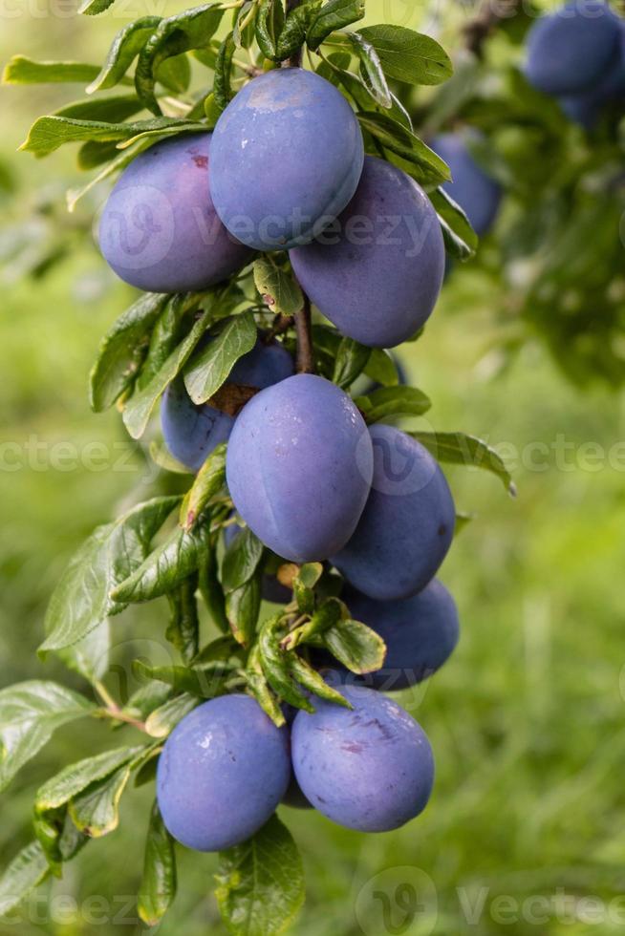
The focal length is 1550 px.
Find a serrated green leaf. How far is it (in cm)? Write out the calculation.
Position in the image: (101, 573)
Endpoints: (40, 651), (170, 497)
Size in the image = √((170 − 40)² + (651 − 497)²) = 202 px
Actual size ≈ 5.9 cm
Depth = focal length × actual size ÷ size in the image = 1550 × 5.9 ÷ 202 = 45.3 cm
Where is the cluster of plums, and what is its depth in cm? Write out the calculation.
Position in the image: (306, 446)
Endpoints: (277, 74), (334, 819)
Size in the image = √((334 − 277)² + (819 − 74)²) = 747 px
Actual size ≈ 20.0 cm
Depth = focal length × actual size ÷ size in the image = 1550 × 20.0 ÷ 747 = 41.5 cm
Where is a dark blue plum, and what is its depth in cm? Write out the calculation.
Position in the image: (377, 261)
Endpoints: (359, 341), (399, 169)
Size in the image = √((399 − 359)² + (341 − 169)²) = 177 px
Actual size ≈ 4.7 cm
Depth = focal length × actual size ÷ size in the image = 1550 × 4.7 ÷ 177 = 41.2 cm
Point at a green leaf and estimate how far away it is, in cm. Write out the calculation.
Position in the image: (96, 131)
Endpoints: (26, 138), (202, 125)
Size in the image = √((202 − 26)² + (138 − 125)²) = 176 px
Actual size ≈ 4.7 cm
Depth = focal length × actual size ÷ size in the image = 1550 × 4.7 ÷ 176 = 41.4 cm
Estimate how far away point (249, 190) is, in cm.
38.7
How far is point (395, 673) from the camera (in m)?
0.457
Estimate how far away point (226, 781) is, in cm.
42.3
